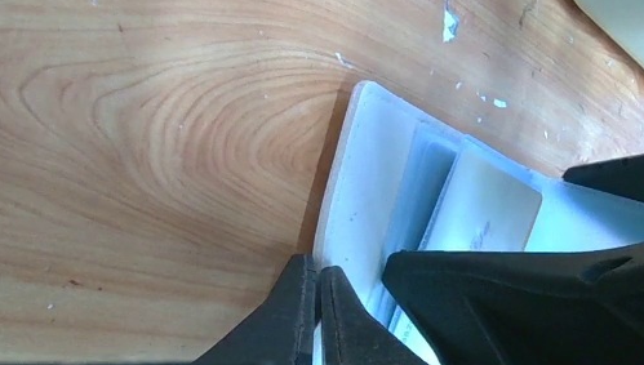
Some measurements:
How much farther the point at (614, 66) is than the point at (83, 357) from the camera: 14cm.
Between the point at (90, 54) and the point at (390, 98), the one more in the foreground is the point at (90, 54).
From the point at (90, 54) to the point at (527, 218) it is 15cm.
